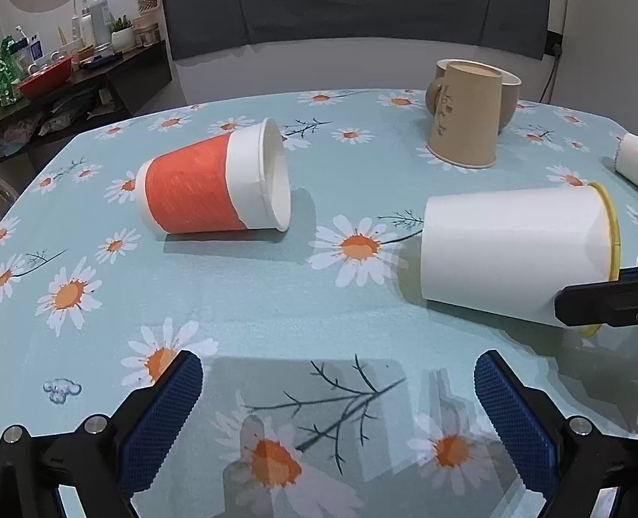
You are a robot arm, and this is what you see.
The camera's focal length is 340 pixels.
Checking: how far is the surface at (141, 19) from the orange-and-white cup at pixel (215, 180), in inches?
36.5 inches

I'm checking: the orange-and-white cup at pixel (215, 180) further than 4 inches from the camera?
Yes

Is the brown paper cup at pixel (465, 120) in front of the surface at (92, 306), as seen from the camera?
No

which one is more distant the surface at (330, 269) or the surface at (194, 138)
I think the surface at (194, 138).

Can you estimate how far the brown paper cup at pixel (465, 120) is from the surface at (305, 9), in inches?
29.3 inches or so.

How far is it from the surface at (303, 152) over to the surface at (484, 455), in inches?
Around 10.7 inches.

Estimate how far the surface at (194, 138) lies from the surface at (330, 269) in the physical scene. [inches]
That's roughly 9.8 inches.

